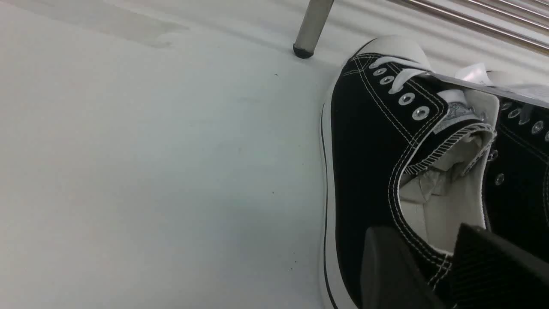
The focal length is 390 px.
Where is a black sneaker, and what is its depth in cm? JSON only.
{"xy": [408, 133], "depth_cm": 22.1}
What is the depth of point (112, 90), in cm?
27.5
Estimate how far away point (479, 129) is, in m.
0.201
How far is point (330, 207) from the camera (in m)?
0.252
